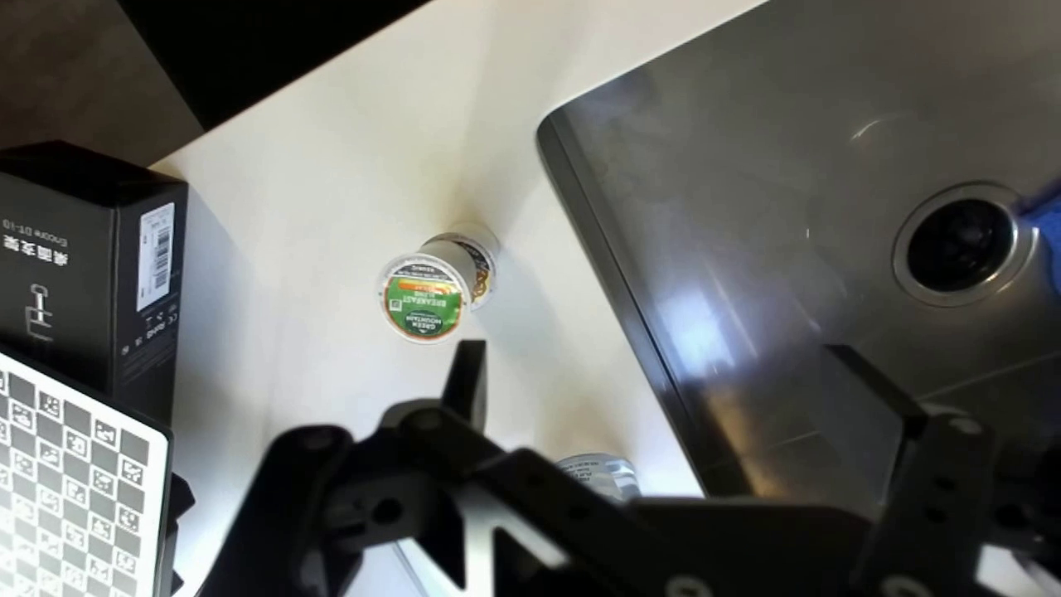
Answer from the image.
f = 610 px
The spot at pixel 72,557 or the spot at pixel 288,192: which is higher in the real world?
The spot at pixel 72,557
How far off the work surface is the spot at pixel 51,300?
Roughly 6.4 centimetres
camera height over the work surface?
Roughly 36.1 centimetres
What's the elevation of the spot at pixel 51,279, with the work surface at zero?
Roughly 6.4 centimetres
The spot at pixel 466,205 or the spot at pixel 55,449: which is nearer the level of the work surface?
The spot at pixel 466,205
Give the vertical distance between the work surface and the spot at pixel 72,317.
Roughly 6.4 centimetres
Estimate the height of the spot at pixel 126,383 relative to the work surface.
Roughly 5.3 centimetres
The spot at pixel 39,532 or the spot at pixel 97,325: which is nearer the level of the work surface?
The spot at pixel 97,325
